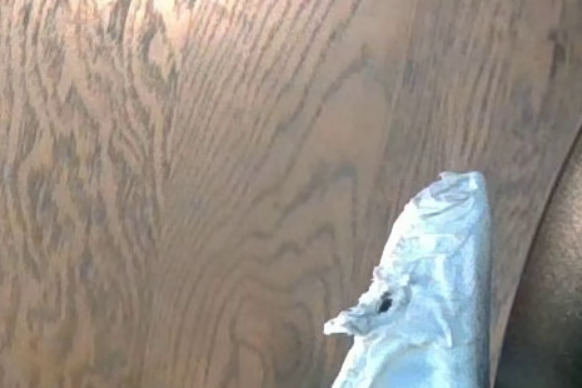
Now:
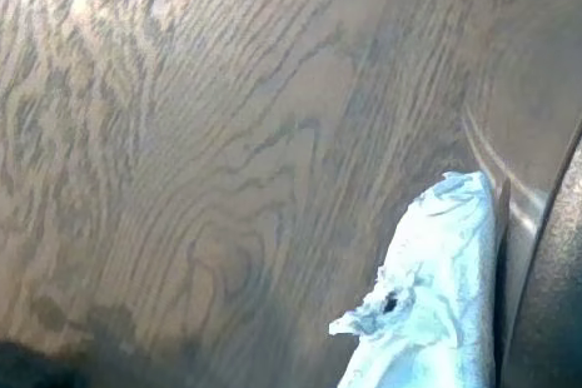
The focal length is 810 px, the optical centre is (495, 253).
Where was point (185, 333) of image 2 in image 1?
out of view
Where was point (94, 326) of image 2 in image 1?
out of view
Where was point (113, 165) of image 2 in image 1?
[135, 239]
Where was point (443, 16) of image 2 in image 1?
[489, 21]
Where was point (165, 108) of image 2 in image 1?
[181, 168]
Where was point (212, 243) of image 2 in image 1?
[253, 319]
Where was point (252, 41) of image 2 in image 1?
[265, 80]
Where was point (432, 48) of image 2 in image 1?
[480, 62]
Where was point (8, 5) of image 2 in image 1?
out of view
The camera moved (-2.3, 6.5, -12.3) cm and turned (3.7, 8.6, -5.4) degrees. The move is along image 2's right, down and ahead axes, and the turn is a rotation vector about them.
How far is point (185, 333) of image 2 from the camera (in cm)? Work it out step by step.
Match in image 1: out of view, so can't triangulate
Estimated depth ≈ 62.8 cm
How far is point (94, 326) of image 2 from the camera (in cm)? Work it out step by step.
Match in image 1: out of view, so can't triangulate
Estimated depth ≈ 63.8 cm
